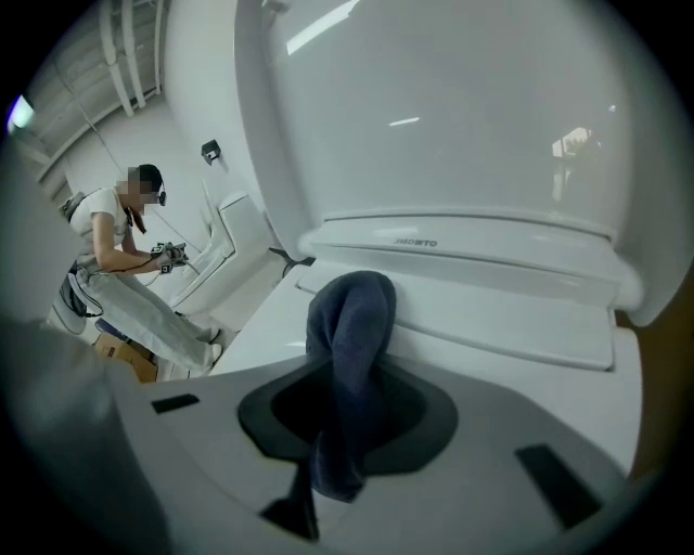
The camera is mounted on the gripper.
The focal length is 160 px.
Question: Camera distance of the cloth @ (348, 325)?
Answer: 9.8 cm or so.

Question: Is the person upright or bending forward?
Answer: The person is bending forward.

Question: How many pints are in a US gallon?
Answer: There are 8 pints in a US gallon.

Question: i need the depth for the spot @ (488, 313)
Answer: Close to 9.5 cm.

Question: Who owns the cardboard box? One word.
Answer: Unknown

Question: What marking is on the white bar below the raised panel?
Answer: Small dark lettering

